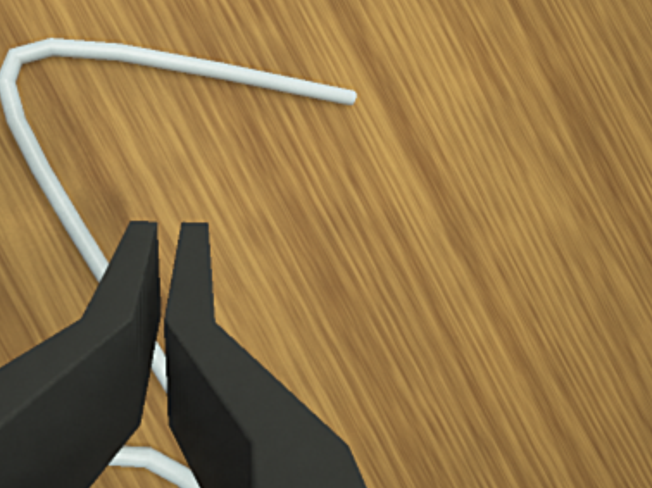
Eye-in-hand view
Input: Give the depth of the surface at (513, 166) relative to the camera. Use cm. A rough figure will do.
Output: 29 cm, roughly.
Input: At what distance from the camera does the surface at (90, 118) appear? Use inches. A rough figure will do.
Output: Roughly 8 in from the viewpoint.
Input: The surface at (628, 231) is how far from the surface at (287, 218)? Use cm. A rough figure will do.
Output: Looks like 20 cm.
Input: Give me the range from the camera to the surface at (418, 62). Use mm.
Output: The surface at (418, 62) sits about 263 mm away.
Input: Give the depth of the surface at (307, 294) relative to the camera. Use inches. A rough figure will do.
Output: That's 9 in.
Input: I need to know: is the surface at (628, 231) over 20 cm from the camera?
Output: yes
